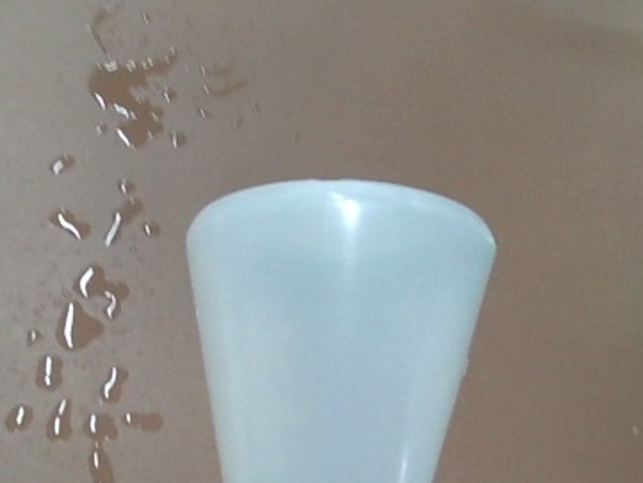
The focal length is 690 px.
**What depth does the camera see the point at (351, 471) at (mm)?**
118 millimetres

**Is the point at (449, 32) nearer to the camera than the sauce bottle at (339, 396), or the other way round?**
the sauce bottle at (339, 396)

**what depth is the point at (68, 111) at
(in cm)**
45.4 centimetres

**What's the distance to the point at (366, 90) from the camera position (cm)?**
52.6 centimetres

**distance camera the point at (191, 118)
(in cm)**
47.5 centimetres

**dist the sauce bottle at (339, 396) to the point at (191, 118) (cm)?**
38.3 centimetres

